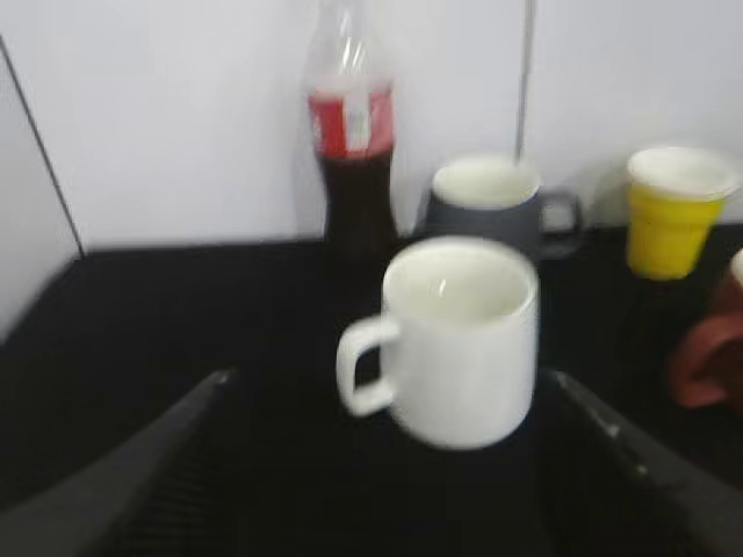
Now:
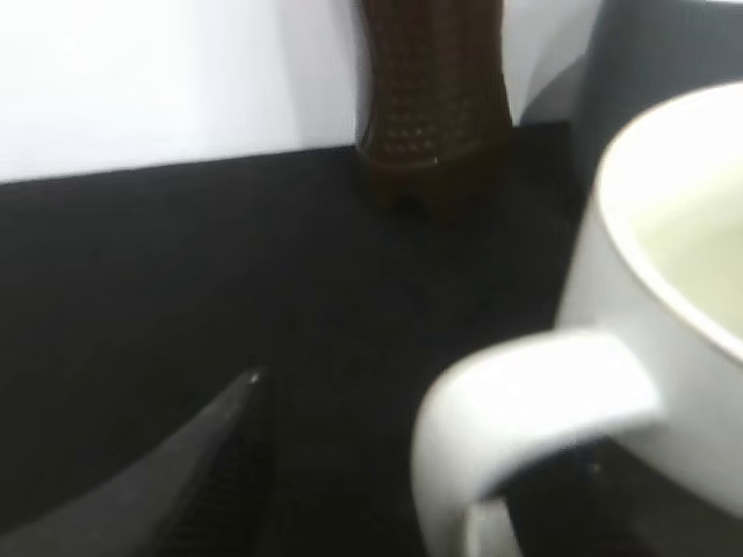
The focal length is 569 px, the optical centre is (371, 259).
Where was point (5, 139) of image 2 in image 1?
[156, 195]
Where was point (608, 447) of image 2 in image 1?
on the gripper
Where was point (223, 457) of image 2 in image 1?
on the gripper
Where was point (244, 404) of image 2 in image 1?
on the gripper
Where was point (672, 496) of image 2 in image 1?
on the gripper
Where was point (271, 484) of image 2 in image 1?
on the gripper
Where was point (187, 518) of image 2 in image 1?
on the gripper
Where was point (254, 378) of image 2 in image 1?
on the gripper
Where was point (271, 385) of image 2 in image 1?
on the gripper
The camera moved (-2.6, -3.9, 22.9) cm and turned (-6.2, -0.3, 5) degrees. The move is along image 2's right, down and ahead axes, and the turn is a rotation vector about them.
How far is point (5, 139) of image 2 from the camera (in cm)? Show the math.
Same point in image 1: (156, 195)
Lens distortion: small
With the camera's turn undone = (156, 195) rotated by (6.2, 0.3, -5) degrees = (148, 151)
Parallax in x = 148 − 5 = 143 px
Pixels from centre = 148 − 371 = -223 px
Depth = (focal length × move right − pixels from centre × move ahead) ÷ parallax = (569 × (-2.6) − (-223) × 22.9) ÷ 143 = (-1479.4 − (-5106.7)) ÷ 143 = 3627.3 ÷ 143 = 25.4 cm
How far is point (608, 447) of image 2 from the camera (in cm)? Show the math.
Same point in image 1: it moves with the camera, so can't triangulate
Estimated depth ≈ 8.6 cm
